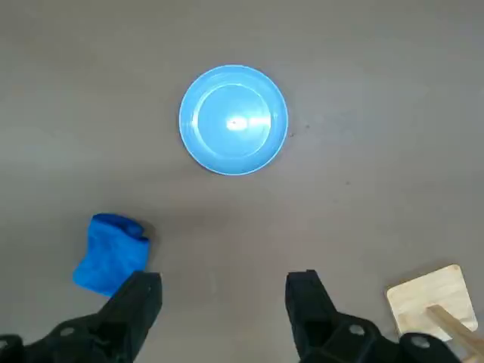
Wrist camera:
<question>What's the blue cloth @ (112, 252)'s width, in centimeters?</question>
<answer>11.5</answer>
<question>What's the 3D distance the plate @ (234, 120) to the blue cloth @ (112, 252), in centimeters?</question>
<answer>33.7</answer>
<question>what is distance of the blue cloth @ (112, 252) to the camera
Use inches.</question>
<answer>21.6</answer>
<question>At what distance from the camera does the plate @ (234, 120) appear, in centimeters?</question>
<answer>54.9</answer>
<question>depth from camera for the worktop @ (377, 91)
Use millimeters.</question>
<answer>550</answer>
